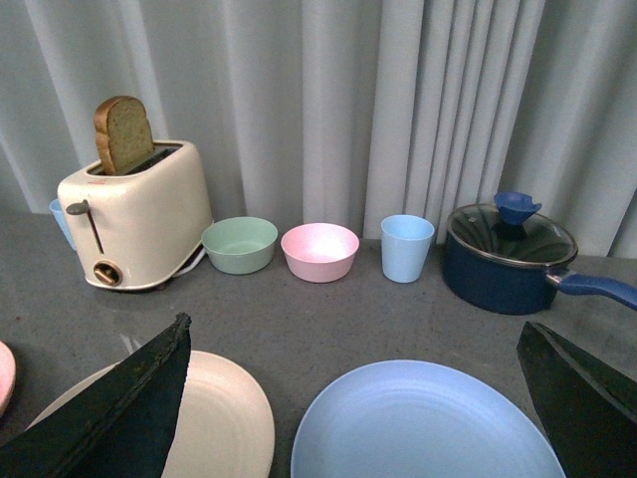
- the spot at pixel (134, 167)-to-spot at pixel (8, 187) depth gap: 20.9 cm.
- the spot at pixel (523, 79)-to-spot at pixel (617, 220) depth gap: 8.9 cm.
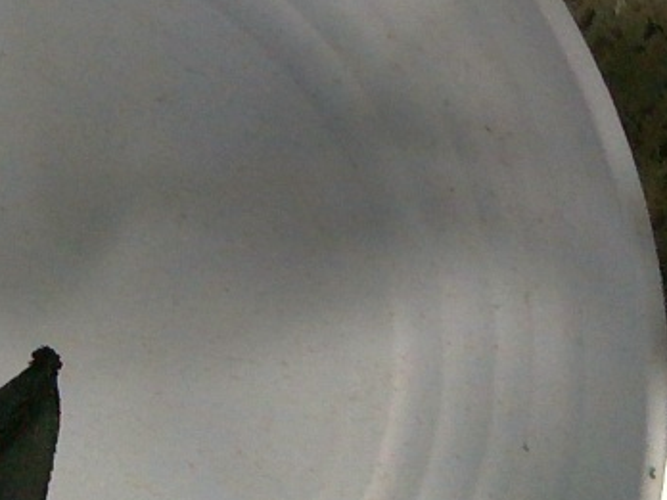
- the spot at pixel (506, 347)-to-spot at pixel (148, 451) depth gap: 2.3 cm.
